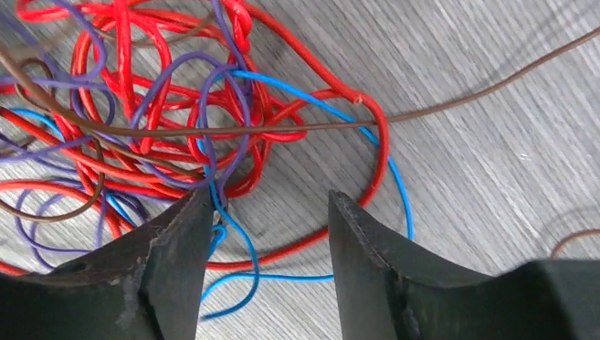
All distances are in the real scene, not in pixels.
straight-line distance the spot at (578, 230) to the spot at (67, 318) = 0.171 m
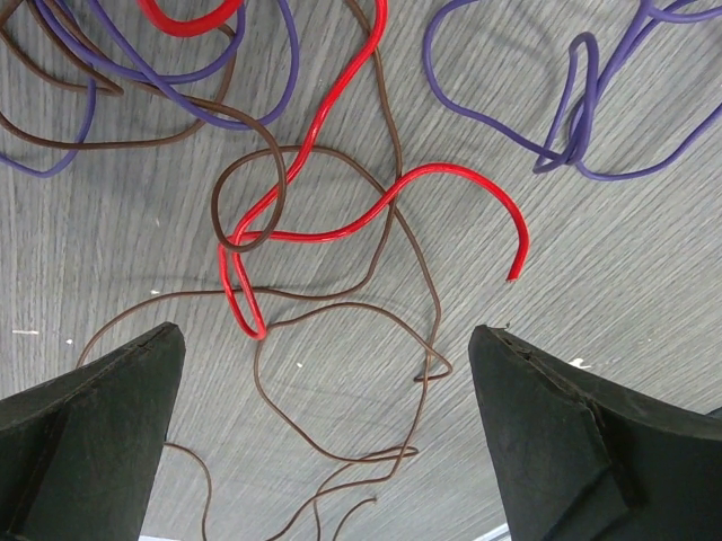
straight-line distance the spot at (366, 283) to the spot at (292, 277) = 0.028 m
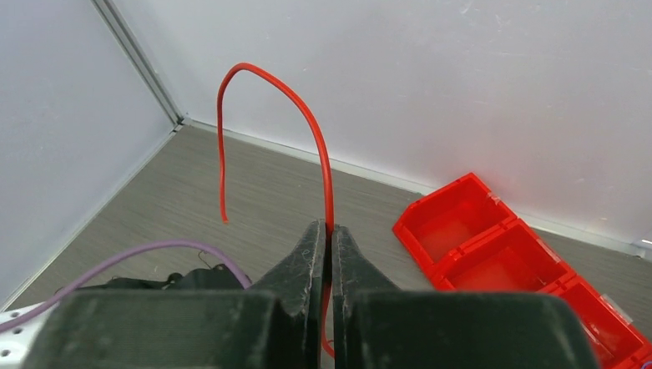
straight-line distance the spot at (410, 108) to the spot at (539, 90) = 0.206 m
